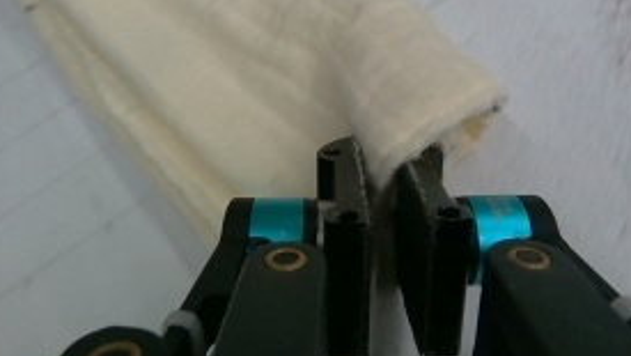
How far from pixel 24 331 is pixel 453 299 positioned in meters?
0.102

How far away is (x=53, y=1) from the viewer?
15.2cm

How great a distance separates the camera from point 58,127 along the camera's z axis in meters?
0.139

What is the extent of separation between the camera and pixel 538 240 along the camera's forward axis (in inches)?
3.06

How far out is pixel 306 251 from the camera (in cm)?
7.2

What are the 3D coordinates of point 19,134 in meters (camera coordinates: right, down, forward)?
(-0.083, -0.012, 0.140)

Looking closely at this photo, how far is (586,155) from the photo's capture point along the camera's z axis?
11.4cm

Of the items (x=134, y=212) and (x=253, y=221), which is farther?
(x=134, y=212)

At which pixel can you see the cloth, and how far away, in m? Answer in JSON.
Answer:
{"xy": [214, 35], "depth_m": 0.147}

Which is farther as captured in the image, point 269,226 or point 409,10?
point 409,10

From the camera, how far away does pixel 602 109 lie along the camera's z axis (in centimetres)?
11.7

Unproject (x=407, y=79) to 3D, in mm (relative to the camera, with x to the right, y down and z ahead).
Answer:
(21, -22, 112)

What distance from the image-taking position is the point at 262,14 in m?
0.145

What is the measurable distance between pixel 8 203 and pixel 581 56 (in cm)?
15.4

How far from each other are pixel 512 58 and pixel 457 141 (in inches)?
1.52

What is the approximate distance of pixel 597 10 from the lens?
12.6cm

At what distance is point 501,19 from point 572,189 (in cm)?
4.8

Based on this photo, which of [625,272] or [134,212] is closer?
[625,272]
